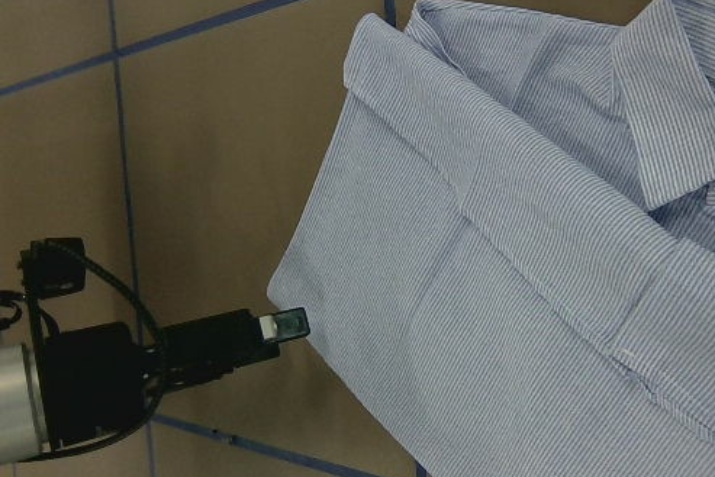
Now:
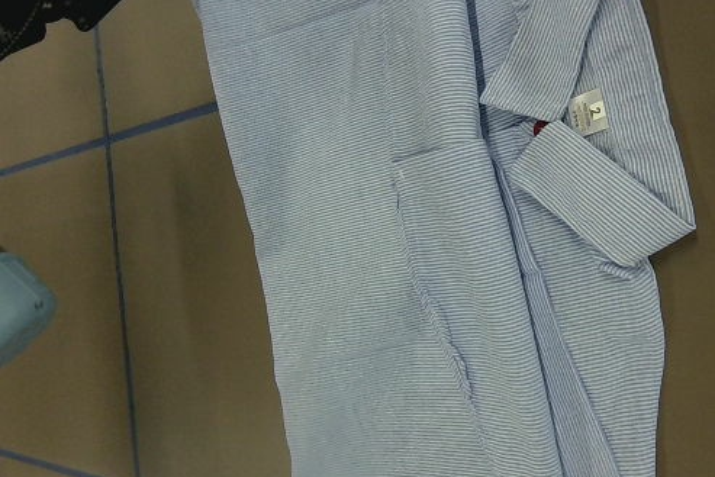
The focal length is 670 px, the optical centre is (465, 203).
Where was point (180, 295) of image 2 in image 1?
[190, 217]
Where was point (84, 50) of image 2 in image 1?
out of view
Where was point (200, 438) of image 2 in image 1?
hidden
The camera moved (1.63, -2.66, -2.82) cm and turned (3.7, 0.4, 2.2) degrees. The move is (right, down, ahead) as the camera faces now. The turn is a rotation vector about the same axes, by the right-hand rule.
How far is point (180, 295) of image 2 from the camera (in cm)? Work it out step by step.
Same point in image 1: (190, 217)
Lens distortion: small
With the camera's turn undone = (190, 217) rotated by (-3.7, -0.4, -2.2) degrees = (185, 271)
Shift in y = 271 - 295 = -24 px
Pixels from centre = 271 - 203 = 68 px
Depth = (focal length * move down - pixels from centre * move ahead) / shift = (670 * (-2.66) - 68 * (-2.82)) / (-24) = (-1782.2 - (-191.76)) / (-24) = -1590.44 / (-24) = 66.3 cm
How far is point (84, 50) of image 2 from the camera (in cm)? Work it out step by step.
Same point in image 1: out of view, so can't triangulate
Depth by eye ~ 76.0 cm
